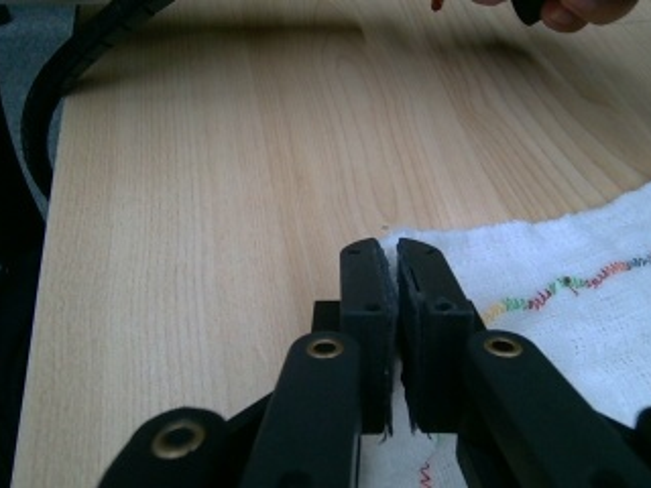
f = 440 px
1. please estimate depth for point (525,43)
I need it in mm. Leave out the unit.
241
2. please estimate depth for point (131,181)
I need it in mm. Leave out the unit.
178
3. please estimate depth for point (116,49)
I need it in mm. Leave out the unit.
221
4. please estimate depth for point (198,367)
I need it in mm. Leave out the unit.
141
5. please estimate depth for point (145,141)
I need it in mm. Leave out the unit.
190
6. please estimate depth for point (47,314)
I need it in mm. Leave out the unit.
149
